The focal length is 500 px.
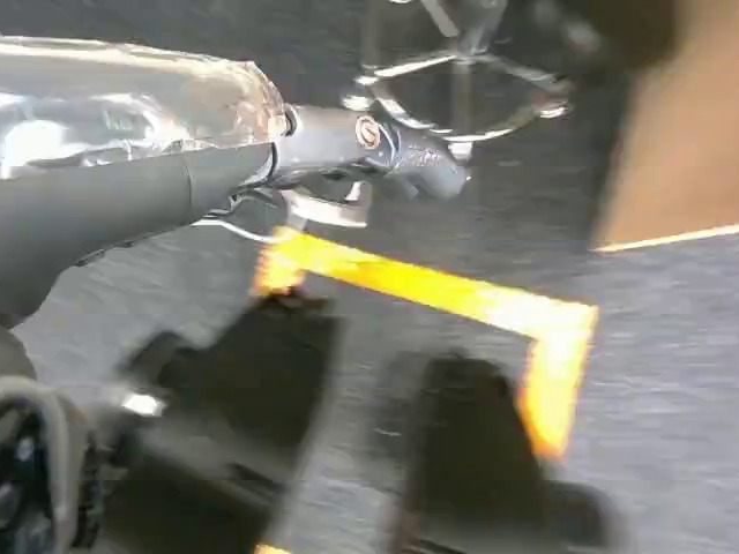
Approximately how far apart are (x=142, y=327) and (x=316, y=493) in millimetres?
372

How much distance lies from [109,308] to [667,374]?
0.812m

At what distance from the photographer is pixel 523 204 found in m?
0.682

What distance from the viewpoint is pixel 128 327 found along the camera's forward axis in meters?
0.771

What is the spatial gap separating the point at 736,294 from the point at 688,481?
238mm

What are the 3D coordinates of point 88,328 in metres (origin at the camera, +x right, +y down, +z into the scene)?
(-0.461, 0.084, 0.784)

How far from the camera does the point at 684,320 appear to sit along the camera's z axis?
24.97 inches

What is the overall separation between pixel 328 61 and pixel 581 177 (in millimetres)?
390

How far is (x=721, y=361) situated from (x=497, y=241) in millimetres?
307

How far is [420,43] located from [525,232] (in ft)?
0.996

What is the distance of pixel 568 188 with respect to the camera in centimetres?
67.2

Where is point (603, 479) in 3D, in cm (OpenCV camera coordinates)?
(29.7, 25.9, 63.9)

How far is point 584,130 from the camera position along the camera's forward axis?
2.210ft

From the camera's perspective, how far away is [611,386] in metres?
0.644

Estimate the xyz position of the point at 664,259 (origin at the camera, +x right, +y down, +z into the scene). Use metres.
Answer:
(0.374, -0.023, 0.644)

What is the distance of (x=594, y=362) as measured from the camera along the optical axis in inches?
25.60

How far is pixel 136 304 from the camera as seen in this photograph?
771mm

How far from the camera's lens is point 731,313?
2.051 ft
